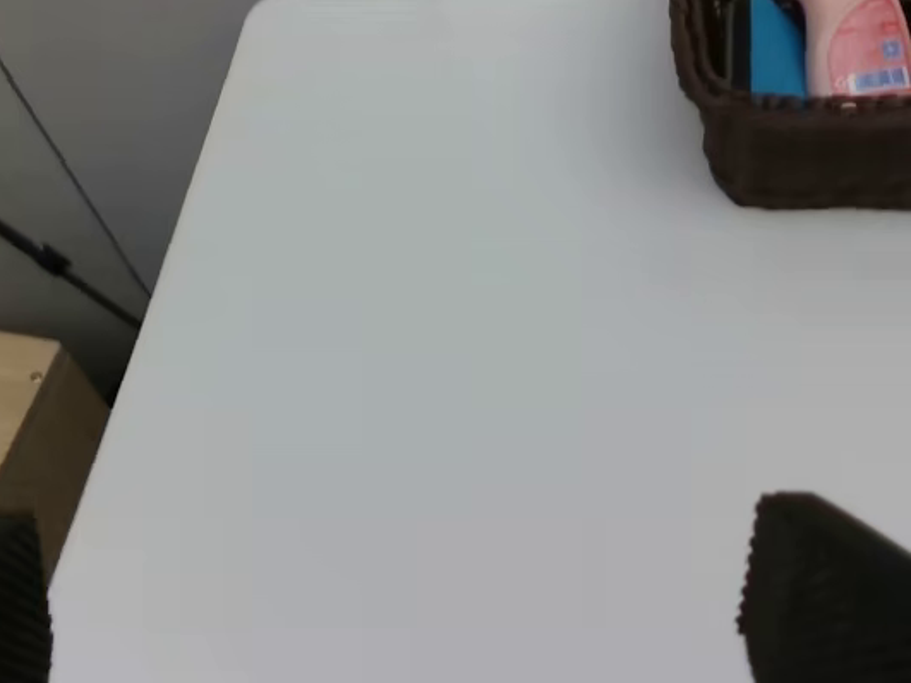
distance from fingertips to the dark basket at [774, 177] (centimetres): 44.8
